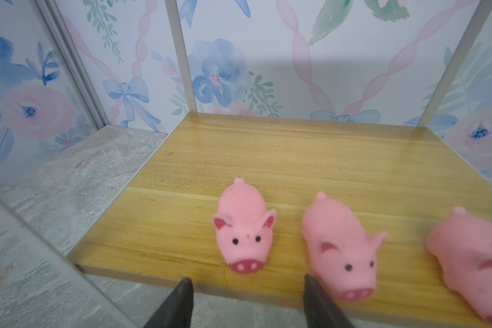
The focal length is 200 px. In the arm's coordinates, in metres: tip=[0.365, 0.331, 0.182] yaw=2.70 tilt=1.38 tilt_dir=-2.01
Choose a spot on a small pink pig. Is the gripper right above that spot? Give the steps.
Small pink pig: at (342, 250)
Where the gripper would land: (246, 296)
Gap right in the image: about 0.043 m
Gap up in the image: about 0.007 m
Image right, in the arm's axes = (cos(yaw), sin(yaw)) = (cos(2.70), sin(2.70)) = (-0.904, 0.427)
Image up, in the arm's axes = (-sin(yaw), cos(yaw)) = (-0.427, -0.904)
Move = gap right * image right + gap up * image up = 0.043 * (-0.904, 0.427) + 0.007 * (-0.427, -0.904) = (-0.042, 0.012) m
New position = tip + move = (0.365, 0.331) + (-0.042, 0.012) = (0.323, 0.343) m
Distance to move = sqrt((-0.042)^2 + 0.012^2) = 0.044 m
Lined up (within 0.02 m)? 0.044 >= 0.02, so no
